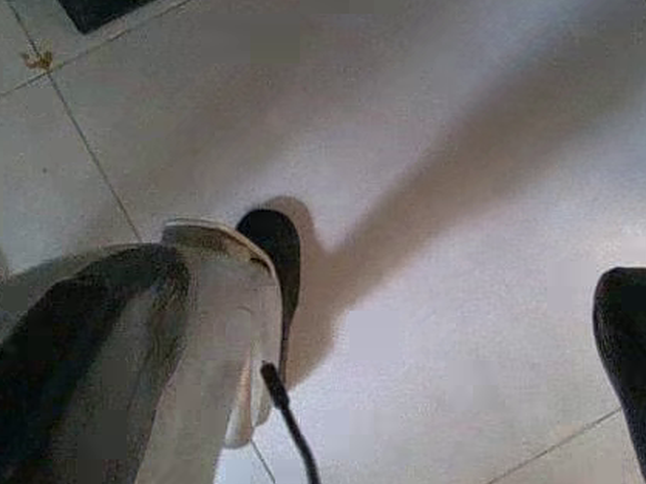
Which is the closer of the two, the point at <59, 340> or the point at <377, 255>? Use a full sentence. Looking at the point at <59, 340> and the point at <377, 255>, what sits nearer the lens is the point at <59, 340>.
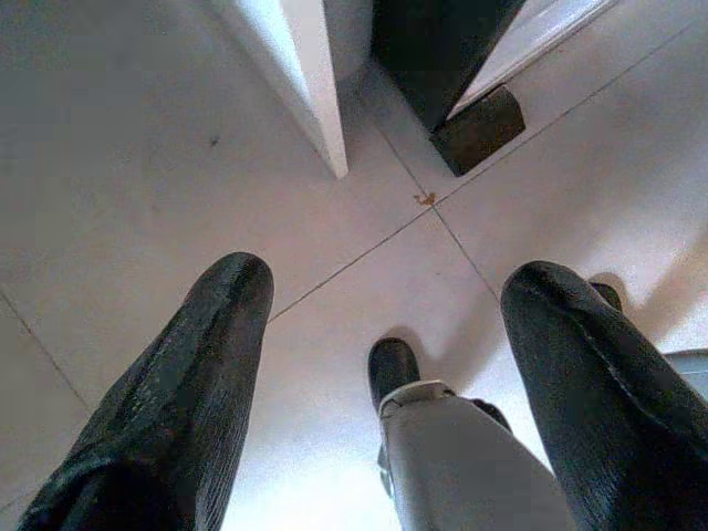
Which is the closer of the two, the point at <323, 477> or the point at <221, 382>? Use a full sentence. Looking at the point at <323, 477> and the point at <221, 382>, what sits nearer the lens is the point at <221, 382>.
